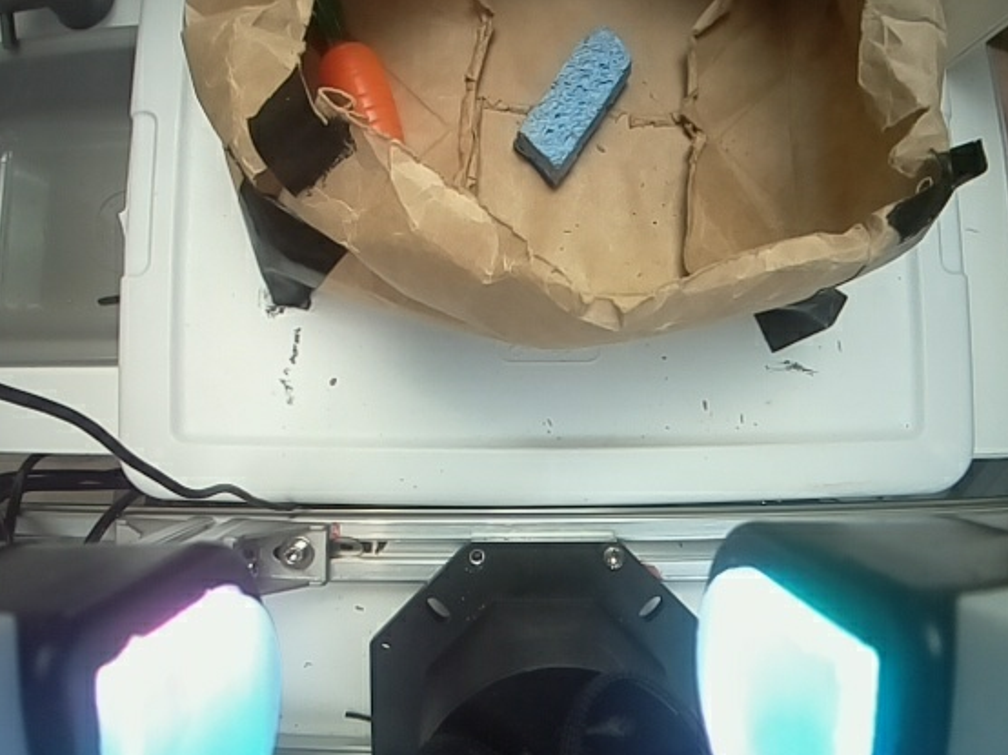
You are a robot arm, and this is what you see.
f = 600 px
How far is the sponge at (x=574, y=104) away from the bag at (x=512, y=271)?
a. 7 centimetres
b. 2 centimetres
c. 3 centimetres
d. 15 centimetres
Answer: d.
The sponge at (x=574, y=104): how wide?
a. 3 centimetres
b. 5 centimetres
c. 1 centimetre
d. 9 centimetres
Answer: a.
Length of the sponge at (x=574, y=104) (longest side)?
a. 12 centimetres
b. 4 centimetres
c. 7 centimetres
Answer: c.
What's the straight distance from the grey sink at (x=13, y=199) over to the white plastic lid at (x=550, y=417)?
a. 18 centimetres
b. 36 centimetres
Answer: b.
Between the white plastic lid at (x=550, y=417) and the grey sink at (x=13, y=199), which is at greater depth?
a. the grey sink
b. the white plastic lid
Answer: a.
